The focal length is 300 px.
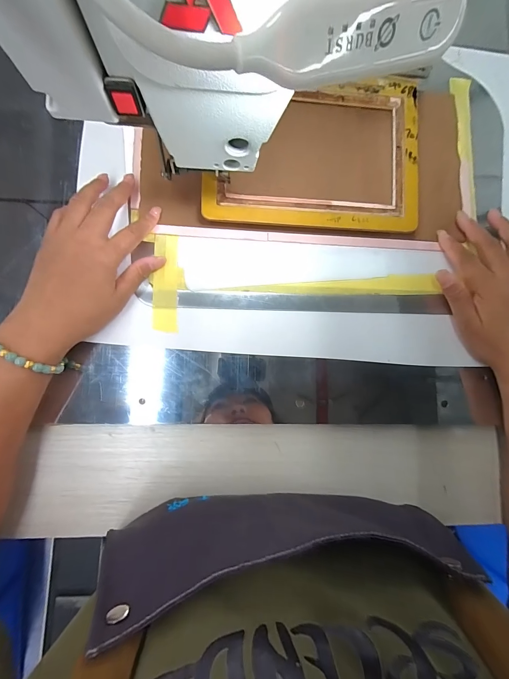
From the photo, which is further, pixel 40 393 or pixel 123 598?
pixel 40 393

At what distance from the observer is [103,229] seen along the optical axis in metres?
0.28

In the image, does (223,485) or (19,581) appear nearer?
(223,485)

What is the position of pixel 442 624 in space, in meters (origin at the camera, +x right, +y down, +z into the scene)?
(0.110, 0.166, 0.176)

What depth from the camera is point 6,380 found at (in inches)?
9.69

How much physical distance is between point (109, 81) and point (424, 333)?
351 mm

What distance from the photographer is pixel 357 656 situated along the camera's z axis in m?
0.17

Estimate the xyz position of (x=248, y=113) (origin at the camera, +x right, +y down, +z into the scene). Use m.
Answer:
(-0.004, -0.143, 0.191)

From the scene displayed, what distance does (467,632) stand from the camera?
17.3 cm

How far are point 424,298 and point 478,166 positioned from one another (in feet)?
0.63

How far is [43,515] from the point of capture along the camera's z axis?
0.968 ft

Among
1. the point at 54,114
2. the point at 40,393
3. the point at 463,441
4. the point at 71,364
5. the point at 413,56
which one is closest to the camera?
the point at 413,56

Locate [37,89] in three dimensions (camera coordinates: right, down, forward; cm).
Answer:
(-12.7, -14.7, 17.8)

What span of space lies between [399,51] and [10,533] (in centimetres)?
46.1

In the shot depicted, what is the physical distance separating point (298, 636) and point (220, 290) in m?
0.27

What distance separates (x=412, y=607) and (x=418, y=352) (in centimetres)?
23.1

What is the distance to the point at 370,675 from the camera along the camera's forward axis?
0.16 meters

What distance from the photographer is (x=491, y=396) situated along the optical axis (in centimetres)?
33.3

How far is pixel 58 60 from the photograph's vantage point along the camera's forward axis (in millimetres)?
157

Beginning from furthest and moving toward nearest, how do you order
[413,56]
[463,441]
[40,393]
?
[463,441], [40,393], [413,56]

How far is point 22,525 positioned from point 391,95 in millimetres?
584

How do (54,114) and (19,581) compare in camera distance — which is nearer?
(54,114)

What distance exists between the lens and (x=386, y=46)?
132 millimetres
